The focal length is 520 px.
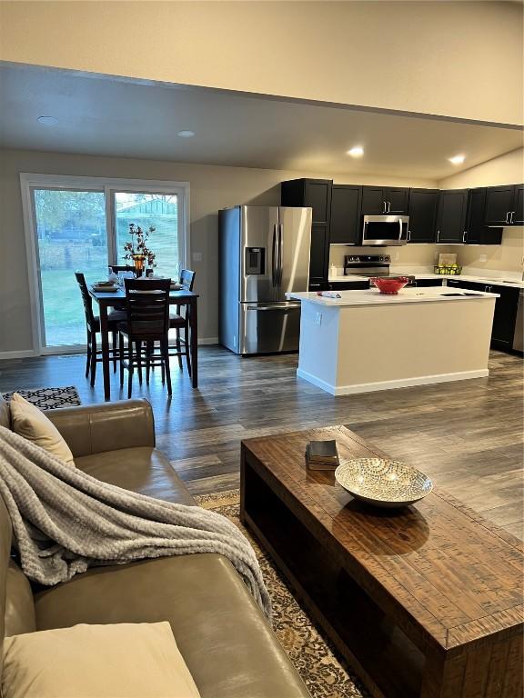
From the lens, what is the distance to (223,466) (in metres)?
3.19

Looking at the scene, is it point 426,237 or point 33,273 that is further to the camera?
point 426,237

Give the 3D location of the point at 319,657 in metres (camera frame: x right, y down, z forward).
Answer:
(0.20, 1.04, 1.75)

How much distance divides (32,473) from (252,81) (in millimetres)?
2136

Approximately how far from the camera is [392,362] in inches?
193

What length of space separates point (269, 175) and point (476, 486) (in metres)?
4.84

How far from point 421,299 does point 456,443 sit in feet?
5.49

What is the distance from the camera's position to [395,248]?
7.59 metres

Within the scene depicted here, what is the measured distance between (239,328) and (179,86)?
3665 millimetres

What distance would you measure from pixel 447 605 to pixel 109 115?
15.8ft

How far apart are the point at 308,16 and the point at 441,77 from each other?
3.04ft

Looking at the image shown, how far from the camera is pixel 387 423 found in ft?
13.0

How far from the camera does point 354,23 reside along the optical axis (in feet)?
9.16

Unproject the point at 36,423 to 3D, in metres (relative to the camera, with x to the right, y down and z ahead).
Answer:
(-0.83, 0.27, 1.90)

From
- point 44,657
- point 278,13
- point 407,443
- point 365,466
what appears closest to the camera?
point 44,657

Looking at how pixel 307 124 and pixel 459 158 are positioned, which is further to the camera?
pixel 459 158

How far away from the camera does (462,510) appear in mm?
1846

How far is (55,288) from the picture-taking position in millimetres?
5980

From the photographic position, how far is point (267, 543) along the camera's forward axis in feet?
7.50

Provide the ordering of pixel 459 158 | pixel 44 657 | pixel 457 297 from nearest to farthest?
pixel 44 657
pixel 457 297
pixel 459 158

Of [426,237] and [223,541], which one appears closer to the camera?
[223,541]

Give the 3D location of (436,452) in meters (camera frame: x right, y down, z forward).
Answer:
(1.17, 0.69, 3.47)

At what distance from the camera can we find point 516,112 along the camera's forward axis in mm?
3309
